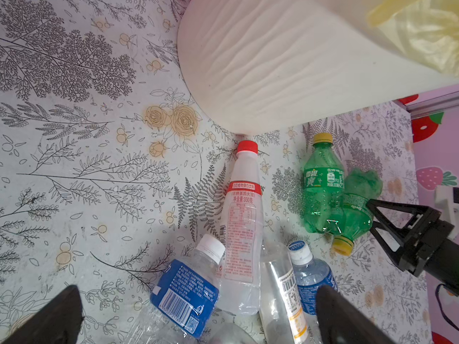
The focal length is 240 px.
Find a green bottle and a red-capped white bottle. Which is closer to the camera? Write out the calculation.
Green bottle: at (324, 170), depth ≈ 39.4 cm
Red-capped white bottle: at (243, 207), depth ≈ 30.0 cm
Comparison: 30.0 < 39.4
Answer: red-capped white bottle
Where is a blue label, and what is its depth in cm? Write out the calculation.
Position in the image: (183, 295)
Opposite edges: (160, 279), (210, 316)
Size in pixels = √((210 − 160)² + (316 − 279)²) = 62 px
Real size ≈ 6.2 cm
Distance = focal length × real size ÷ size in pixels = 240 × 6.2 ÷ 62 = 24.0 cm
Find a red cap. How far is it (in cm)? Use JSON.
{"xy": [247, 146], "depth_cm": 34.7}
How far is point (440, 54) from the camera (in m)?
0.138
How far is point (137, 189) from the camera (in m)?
0.285
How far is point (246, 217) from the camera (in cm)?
29.5
